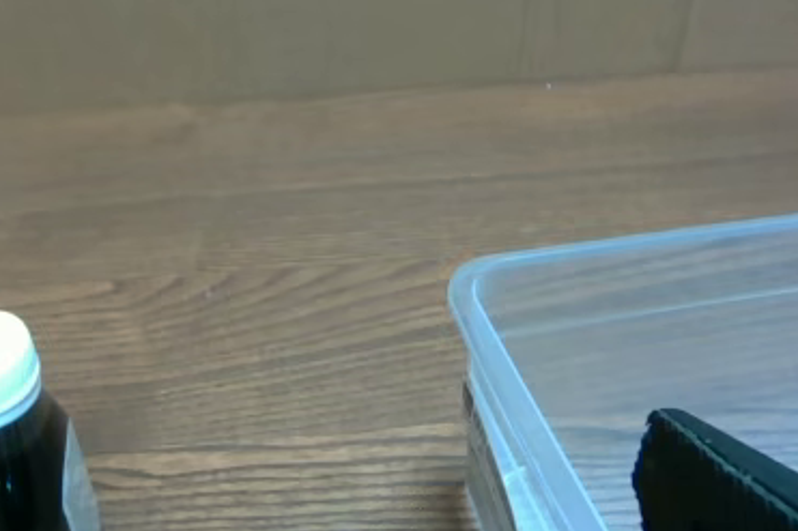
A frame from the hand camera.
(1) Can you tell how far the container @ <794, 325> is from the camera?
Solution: 27.5 cm
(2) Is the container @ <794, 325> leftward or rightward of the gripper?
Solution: right
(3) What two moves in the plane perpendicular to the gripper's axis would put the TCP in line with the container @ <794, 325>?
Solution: right: 19.7 cm, down: 9.9 cm
